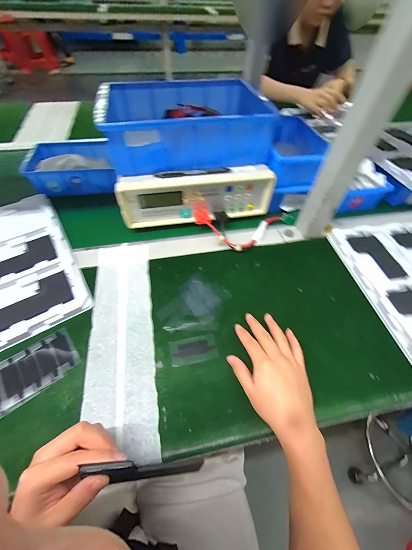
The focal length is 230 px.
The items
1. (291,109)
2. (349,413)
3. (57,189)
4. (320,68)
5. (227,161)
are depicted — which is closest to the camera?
(349,413)

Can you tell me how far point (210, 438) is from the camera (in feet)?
0.903

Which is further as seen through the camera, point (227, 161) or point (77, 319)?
point (227, 161)

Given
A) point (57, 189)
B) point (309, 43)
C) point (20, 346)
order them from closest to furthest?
point (20, 346), point (57, 189), point (309, 43)

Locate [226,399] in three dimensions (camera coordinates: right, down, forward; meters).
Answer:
(0.026, 0.160, 0.299)

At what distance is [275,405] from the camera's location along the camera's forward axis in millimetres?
266

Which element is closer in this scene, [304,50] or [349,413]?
[349,413]

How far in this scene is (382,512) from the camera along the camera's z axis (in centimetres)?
80.1

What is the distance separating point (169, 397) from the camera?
300 millimetres

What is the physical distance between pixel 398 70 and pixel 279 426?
42.1 cm

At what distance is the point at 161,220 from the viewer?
467 mm

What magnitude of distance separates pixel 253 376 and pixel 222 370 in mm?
48

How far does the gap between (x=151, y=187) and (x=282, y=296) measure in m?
0.294

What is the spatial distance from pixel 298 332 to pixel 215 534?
314mm

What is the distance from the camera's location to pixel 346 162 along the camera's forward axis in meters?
0.347

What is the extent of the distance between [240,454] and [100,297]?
36.0 centimetres

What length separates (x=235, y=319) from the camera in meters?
0.362

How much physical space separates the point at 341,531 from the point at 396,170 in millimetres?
626

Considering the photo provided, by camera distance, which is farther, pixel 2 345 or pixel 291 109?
pixel 291 109

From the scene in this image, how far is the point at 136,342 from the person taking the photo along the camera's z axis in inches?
13.40

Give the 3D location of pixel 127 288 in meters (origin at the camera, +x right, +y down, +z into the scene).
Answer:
(-0.132, 0.023, 0.392)

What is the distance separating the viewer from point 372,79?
0.917ft

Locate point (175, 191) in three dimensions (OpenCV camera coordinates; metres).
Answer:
(-0.055, -0.151, 0.423)
